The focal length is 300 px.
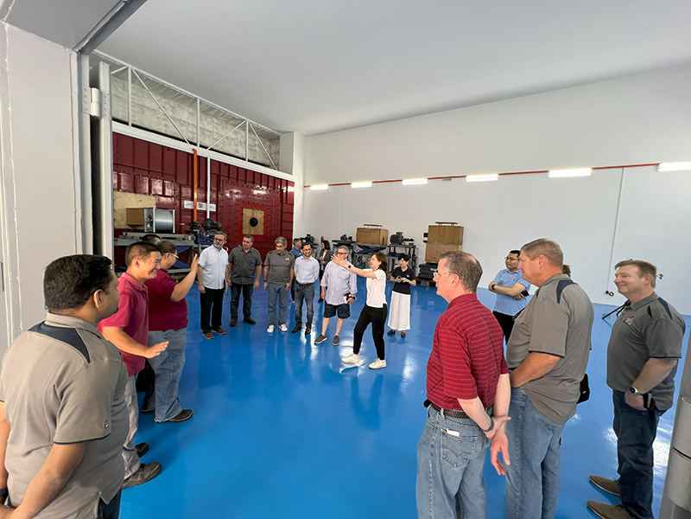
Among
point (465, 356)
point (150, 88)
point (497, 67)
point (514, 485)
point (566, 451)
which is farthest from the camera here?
point (150, 88)

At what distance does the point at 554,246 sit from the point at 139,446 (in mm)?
3776

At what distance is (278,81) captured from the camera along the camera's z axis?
9.74 meters

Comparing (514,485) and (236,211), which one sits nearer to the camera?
(514,485)

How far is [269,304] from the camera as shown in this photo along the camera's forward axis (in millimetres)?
5918

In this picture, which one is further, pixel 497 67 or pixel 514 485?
pixel 497 67

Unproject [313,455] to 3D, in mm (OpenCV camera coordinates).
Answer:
(-296, 1787, 2697)

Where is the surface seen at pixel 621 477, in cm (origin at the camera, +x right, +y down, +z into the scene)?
(208, 164, 222)

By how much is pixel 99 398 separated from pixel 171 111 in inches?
503

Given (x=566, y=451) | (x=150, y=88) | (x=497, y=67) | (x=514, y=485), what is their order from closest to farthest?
1. (x=514, y=485)
2. (x=566, y=451)
3. (x=497, y=67)
4. (x=150, y=88)

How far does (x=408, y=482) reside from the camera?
97.7 inches

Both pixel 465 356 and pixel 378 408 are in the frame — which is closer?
pixel 465 356

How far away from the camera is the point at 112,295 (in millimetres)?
1371

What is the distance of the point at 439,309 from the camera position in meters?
8.14

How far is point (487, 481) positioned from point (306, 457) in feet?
5.22

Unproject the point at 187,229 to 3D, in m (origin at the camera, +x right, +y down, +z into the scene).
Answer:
(-5.79, -1.09, 10.79)

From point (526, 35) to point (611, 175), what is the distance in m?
5.24

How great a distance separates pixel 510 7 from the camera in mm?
6207

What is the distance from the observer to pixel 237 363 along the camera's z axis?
14.4ft

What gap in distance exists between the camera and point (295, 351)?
493 cm

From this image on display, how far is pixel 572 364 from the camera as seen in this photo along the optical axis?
6.07 feet

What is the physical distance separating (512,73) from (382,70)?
12.7ft

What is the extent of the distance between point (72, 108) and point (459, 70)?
964 centimetres
